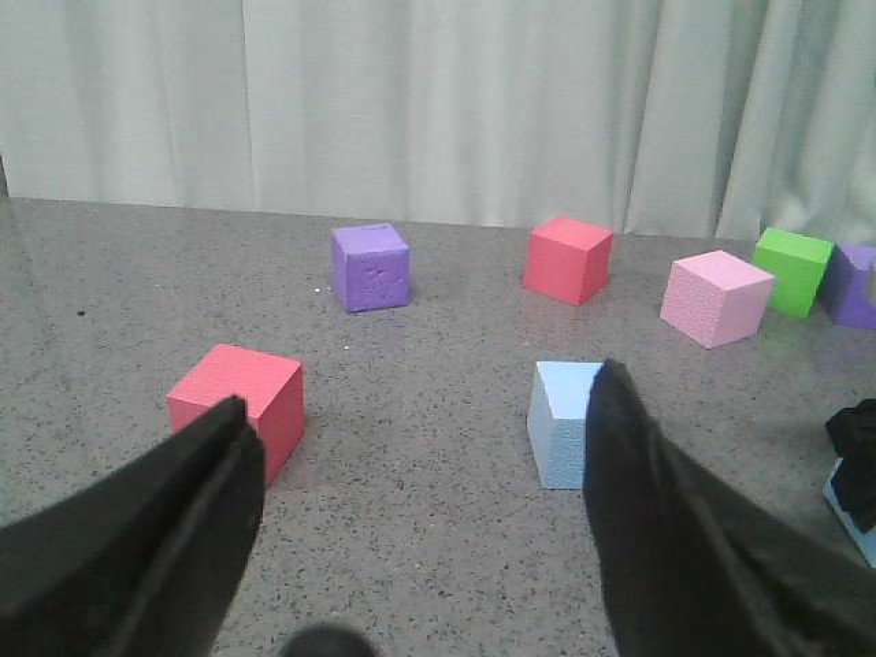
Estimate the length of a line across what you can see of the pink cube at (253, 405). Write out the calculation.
Actual span: about 8.4 cm
Endpoints: (190, 371), (301, 432)
Span in the image = sqrt((301 - 190)^2 + (432 - 371)^2) = 127 px
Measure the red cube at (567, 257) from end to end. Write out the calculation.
Actual span: about 8.1 cm
Endpoints: (556, 298), (579, 220)
Span in the image = sqrt((579 - 556)^2 + (298 - 220)^2) = 81 px
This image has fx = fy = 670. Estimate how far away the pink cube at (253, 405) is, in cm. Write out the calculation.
Distance from the camera = focal length * actual span / span in the image = 670 * 8.4 / 127 = 44.3 cm
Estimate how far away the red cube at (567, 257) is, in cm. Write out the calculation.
Distance from the camera = focal length * actual span / span in the image = 670 * 8.1 / 81 = 67.0 cm
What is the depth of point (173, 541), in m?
0.08
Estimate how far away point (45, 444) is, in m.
0.45
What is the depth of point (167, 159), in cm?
78.3
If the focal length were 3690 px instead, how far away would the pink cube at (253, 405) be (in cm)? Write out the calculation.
Distance from the camera = focal length * actual span / span in the image = 3690 * 8.4 / 127 = 244.1 cm
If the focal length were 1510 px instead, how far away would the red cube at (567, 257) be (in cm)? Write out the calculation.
Distance from the camera = focal length * actual span / span in the image = 1510 * 8.1 / 81 = 151.0 cm
